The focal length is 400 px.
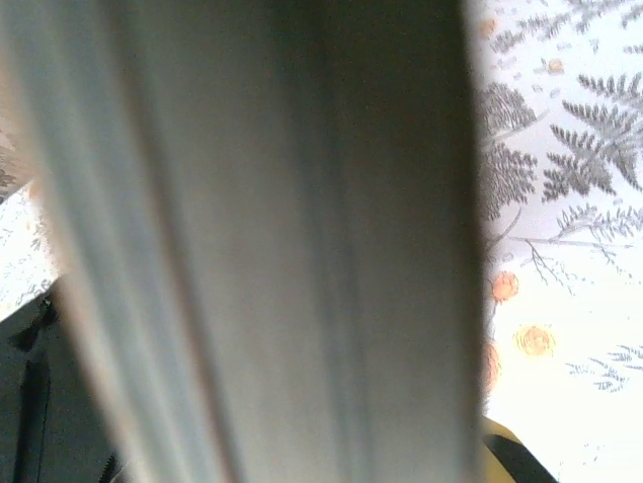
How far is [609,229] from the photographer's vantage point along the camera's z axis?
0.243 metres

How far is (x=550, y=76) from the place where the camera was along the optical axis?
0.281 metres

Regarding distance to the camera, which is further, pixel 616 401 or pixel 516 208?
pixel 516 208

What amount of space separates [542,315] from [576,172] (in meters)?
0.098

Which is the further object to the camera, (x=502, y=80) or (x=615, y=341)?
(x=502, y=80)

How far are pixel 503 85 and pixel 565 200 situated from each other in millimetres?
102

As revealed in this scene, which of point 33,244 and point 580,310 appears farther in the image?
point 33,244

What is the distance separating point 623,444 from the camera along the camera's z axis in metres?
0.218

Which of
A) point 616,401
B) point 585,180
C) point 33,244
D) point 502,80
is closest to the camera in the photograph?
point 616,401

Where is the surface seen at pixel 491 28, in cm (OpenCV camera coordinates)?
(13.6, -17.0, 31.2)

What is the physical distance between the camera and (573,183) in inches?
10.18

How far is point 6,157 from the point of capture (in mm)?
684

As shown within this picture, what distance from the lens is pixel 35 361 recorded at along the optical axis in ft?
1.204

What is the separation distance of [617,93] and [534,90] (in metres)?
0.051

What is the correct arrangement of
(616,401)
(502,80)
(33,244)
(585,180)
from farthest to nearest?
1. (33,244)
2. (502,80)
3. (585,180)
4. (616,401)

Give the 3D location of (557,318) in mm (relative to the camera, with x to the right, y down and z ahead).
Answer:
(149, 49, 247)

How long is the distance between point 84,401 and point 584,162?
0.424 m

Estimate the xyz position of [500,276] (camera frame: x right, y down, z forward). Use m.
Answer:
(0.123, 0.024, 0.269)

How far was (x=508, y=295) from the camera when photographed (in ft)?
0.865

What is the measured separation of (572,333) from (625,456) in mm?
68

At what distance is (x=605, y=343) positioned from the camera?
232mm

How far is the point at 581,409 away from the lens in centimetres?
23.1

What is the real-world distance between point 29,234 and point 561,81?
76.5 centimetres
